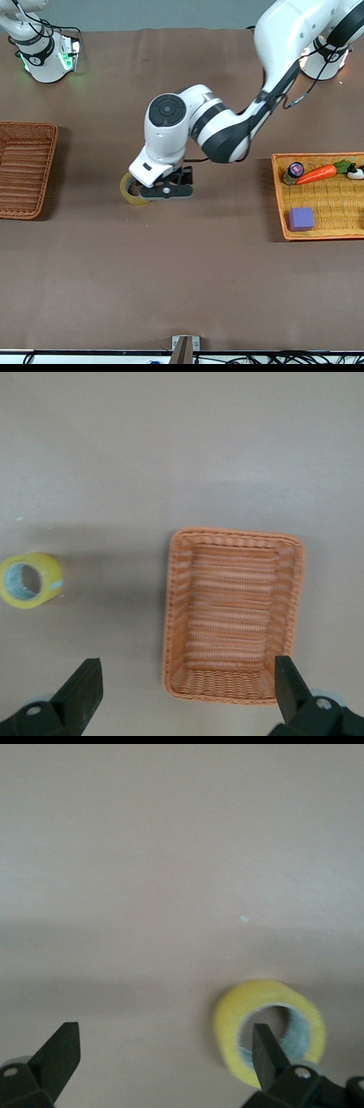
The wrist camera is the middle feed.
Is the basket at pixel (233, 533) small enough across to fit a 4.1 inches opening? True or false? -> False.
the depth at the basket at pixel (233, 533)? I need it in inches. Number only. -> 21.1
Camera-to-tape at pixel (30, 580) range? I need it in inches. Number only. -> 24.2
